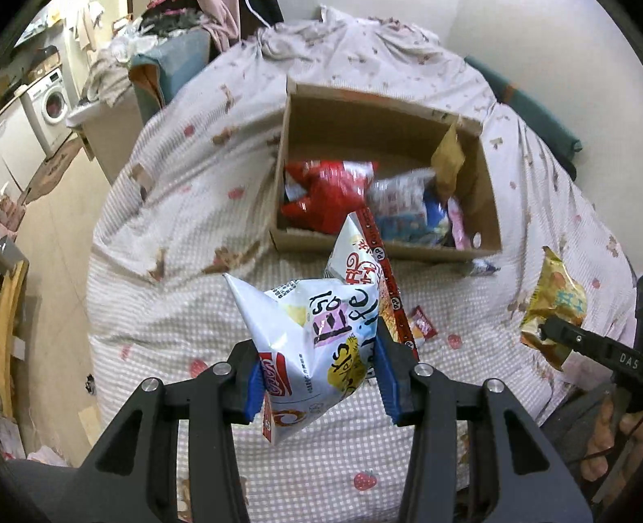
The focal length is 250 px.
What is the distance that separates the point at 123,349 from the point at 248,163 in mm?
329

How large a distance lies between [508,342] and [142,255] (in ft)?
1.719

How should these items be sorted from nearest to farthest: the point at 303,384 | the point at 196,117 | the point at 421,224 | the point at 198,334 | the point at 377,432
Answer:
the point at 303,384
the point at 377,432
the point at 198,334
the point at 421,224
the point at 196,117

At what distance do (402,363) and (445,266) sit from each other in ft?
0.932

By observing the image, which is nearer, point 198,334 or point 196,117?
point 198,334

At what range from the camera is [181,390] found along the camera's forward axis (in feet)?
0.215

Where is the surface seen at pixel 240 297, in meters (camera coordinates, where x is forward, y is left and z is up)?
(0.085, 0.029, -0.013)

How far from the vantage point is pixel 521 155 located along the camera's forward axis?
19.10 inches

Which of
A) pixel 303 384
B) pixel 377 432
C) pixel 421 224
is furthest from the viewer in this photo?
pixel 421 224

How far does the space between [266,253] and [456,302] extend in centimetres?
25.5

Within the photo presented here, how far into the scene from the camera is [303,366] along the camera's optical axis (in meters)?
0.082

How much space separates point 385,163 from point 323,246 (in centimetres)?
19.6

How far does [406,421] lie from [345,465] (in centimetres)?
19.2

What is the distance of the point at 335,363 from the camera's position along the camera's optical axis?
0.090m

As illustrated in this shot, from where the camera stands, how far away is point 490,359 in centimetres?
25.8

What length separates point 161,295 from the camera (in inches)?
10.14

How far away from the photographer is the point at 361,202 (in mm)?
231

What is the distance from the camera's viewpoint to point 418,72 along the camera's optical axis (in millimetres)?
859

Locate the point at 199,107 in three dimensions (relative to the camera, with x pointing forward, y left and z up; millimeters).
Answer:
(372, 234, 294)

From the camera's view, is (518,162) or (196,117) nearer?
(196,117)

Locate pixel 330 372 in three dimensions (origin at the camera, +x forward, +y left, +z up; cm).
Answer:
(8.9, -0.3, -4.2)

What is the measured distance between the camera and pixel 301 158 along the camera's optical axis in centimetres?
34.7
